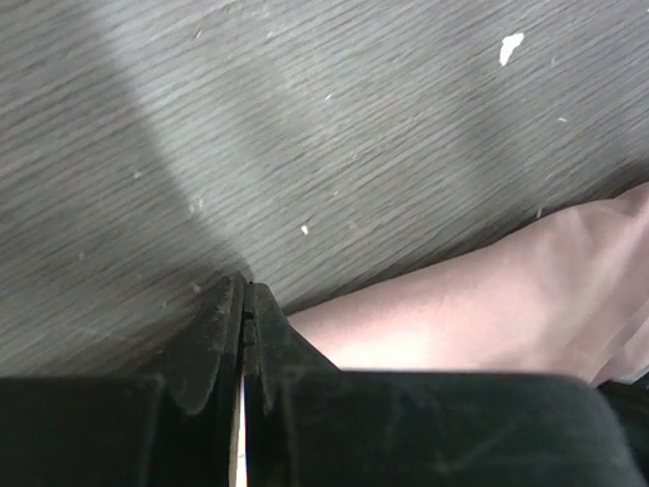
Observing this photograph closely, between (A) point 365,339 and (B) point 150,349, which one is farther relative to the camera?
(A) point 365,339

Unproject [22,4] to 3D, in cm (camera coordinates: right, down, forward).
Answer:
(-6.0, -4.8, 9.9)

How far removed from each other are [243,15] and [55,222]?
0.065m

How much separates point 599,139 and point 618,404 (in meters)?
0.102

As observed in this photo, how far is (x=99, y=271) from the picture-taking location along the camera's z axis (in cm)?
12.8

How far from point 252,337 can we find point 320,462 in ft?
0.225

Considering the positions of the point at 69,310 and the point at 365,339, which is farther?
the point at 365,339

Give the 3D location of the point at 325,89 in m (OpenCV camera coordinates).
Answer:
(0.000, -0.040, 0.142)

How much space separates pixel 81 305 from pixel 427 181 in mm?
106

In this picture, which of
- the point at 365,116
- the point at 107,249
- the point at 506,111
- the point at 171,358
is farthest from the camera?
the point at 506,111

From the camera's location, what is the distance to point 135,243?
0.130 m

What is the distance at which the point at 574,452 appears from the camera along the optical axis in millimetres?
34

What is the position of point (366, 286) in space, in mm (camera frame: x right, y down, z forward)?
(13, 13, 175)

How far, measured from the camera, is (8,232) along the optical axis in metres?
0.114

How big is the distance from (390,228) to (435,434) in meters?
0.139

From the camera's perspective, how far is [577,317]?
211mm

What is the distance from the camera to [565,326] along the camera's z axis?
21.0 cm

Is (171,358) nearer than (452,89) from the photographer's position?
Yes

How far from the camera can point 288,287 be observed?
0.160 metres

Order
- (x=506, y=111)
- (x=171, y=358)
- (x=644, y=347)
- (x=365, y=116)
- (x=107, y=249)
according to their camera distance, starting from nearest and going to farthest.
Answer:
(x=171, y=358) → (x=107, y=249) → (x=365, y=116) → (x=506, y=111) → (x=644, y=347)

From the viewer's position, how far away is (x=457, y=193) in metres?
0.180

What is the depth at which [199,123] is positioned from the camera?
128mm
